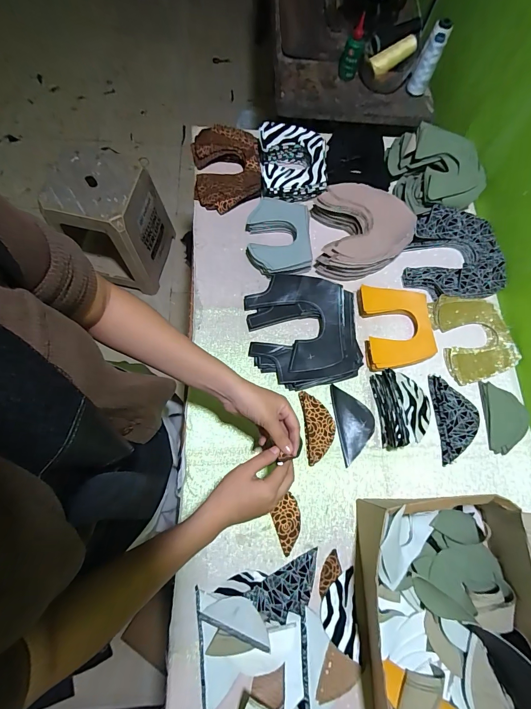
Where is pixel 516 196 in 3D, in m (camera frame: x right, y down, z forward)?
(0.465, -0.291, 0.610)

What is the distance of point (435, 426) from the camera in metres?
0.569

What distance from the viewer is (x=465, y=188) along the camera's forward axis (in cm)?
64.5

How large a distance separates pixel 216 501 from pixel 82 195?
3.520ft

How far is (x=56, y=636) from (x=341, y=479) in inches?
15.57

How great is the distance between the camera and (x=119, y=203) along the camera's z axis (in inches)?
41.05

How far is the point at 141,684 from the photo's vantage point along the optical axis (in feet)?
3.162

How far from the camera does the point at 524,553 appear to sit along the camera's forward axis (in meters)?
0.446

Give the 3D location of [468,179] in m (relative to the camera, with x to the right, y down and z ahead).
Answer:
(0.399, -0.343, 0.648)

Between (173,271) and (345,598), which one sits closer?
(345,598)

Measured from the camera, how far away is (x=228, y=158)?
0.697 metres

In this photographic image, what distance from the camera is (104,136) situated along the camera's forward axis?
66.17 inches

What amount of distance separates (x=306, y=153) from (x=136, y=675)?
4.817 feet

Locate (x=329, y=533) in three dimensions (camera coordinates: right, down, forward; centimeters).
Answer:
(9.9, 27.6, 51.0)

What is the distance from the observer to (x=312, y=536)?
1.666 ft

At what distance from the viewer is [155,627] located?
962 millimetres

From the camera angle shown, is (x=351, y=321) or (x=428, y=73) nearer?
(x=351, y=321)

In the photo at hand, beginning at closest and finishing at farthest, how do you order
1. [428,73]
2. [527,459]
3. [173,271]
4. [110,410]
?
[110,410], [527,459], [428,73], [173,271]

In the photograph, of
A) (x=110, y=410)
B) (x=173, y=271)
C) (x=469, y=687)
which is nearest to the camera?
(x=110, y=410)

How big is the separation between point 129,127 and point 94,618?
2021 millimetres

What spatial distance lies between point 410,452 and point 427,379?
0.439ft

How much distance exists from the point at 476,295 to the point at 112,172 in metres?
1.100

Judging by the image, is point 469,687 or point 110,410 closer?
point 110,410
